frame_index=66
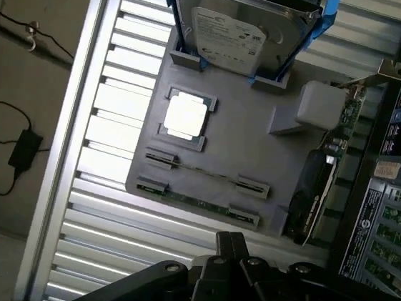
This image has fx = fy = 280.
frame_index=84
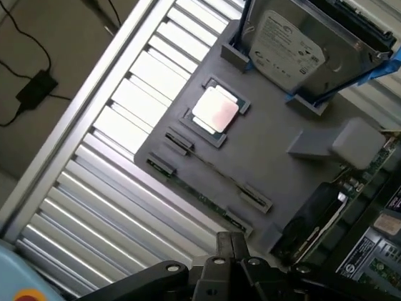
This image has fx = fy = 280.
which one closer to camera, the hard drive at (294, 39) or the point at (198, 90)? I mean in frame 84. The hard drive at (294, 39).
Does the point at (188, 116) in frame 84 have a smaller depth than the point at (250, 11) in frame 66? No.
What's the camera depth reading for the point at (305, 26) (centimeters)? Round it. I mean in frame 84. Approx. 20 cm.
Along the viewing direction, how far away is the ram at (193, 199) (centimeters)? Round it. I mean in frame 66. Approx. 33 cm.
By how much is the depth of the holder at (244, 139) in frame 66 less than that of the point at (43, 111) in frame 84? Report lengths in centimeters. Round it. 85 cm.
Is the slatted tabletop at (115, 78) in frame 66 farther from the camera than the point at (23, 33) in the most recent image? No.
